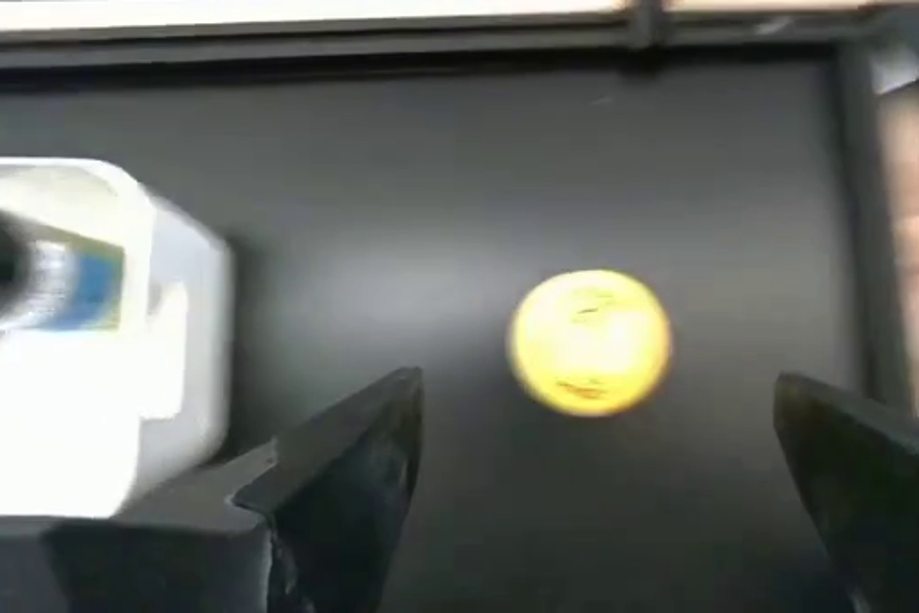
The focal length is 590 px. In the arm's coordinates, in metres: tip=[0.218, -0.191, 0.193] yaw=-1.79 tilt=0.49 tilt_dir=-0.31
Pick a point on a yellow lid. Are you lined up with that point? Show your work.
Yellow lid: at (590, 338)
Where the gripper would land: (566, 382)
Offset right in the image ≈ 0.008 m
Offset up in the image ≈ 0.015 m
Image right, in the arm's axes = (cos(yaw), sin(yaw)) = (cos(-1.79), sin(-1.79)) = (-0.217, -0.976)
Image up, in the arm's axes = (-sin(yaw), cos(yaw)) = (0.976, -0.217)
Move = offset right × image right + offset up × image up = 0.008 × (-0.217, -0.976) + 0.015 × (0.976, -0.217) = (0.013, -0.011) m
New position = tip + move = (0.218, -0.191) + (0.013, -0.011) = (0.231, -0.202) m
Distance to move = √(0.013² + (-0.011)²) = 0.017 m
Lined up (within 0.02 m)? 0.017 < 0.02, so yes
